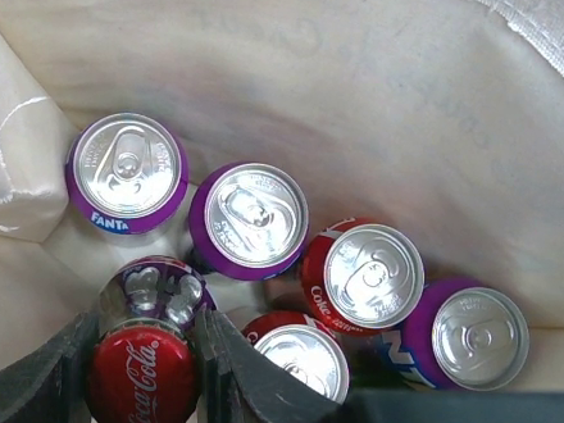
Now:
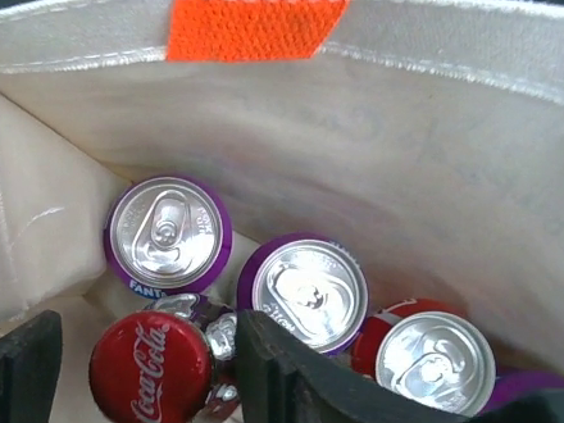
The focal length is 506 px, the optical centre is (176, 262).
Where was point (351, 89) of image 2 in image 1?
out of view
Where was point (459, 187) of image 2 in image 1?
[389, 99]
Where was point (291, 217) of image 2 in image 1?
[239, 153]
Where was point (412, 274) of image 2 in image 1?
[349, 202]
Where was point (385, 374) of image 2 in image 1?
[331, 286]
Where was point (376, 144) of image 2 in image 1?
[317, 59]
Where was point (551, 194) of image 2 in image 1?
[465, 93]
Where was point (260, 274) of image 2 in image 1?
[212, 194]
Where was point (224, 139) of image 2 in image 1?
[179, 65]
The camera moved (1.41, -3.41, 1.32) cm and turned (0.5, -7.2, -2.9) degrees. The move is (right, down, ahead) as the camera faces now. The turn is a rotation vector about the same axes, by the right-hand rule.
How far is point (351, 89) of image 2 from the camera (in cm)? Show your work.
Match in image 1: out of view, so can't triangulate
Depth by eye ≈ 15.0 cm
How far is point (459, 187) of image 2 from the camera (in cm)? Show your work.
Match in image 1: (389, 99)
Lens distortion: small
Without the rotation = (389, 99) rotated by (-0.5, 7.2, 2.9) degrees = (476, 107)
Parallax in y = 107 - 187 = -80 px
Pixels from centre = 107 - 262 = -155 px
Depth = (focal length × move down - pixels from centre × move ahead) / parallax = (506 × (-3.41) - (-155) × 1.32) / (-80) = (-1725.46 - (-204.6)) / (-80) = -1520.86 / (-80) = 19.0 cm
